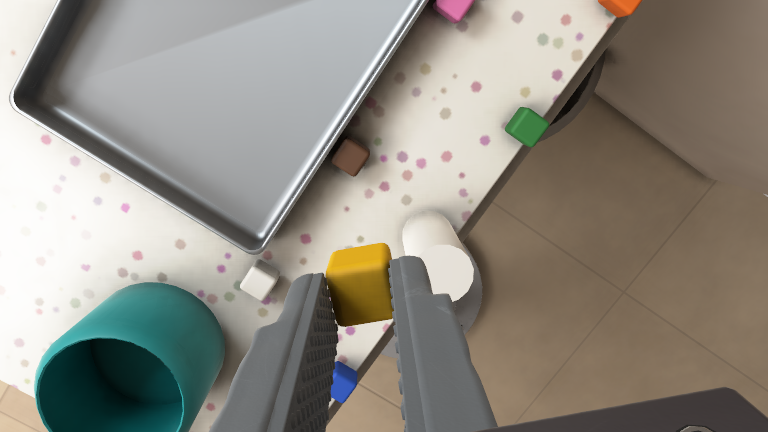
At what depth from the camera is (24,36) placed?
0.385 metres

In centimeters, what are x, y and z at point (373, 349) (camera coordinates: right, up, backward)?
(-1.0, -12.2, -49.5)

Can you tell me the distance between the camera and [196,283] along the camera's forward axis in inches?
17.05

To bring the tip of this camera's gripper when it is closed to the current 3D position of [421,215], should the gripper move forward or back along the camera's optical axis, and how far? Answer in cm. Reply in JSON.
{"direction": "forward", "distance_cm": 22.9}

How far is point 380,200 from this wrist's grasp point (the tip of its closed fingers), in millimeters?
240

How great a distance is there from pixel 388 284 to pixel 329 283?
0.020 meters

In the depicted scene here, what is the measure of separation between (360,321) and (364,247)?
0.087 ft

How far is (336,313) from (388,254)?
27mm

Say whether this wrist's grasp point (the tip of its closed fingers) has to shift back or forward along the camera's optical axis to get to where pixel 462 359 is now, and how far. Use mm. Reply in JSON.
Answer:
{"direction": "back", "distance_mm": 73}

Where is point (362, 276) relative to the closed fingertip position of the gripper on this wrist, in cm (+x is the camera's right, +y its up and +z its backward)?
(0.0, 0.8, 0.5)

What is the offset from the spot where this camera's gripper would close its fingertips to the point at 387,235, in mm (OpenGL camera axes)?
(10, 12, -244)

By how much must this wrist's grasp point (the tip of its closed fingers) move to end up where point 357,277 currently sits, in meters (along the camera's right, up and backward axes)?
(-0.002, 0.008, 0.005)

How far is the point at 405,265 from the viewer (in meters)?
0.169

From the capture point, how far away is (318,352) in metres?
0.143

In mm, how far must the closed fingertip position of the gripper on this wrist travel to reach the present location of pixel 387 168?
240

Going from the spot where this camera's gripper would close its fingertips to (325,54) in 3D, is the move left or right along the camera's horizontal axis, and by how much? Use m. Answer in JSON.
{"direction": "left", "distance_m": 0.035}

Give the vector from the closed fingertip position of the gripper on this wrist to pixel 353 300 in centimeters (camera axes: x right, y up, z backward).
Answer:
(-0.3, 0.0, 0.3)

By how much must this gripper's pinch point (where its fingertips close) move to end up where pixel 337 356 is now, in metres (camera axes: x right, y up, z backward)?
(-0.032, -0.089, -0.268)

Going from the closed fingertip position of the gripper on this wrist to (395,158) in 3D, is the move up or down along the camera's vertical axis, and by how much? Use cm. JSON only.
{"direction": "up", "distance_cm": 7.1}

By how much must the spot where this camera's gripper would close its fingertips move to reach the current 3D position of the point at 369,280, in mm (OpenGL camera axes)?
(2, 7, 5)
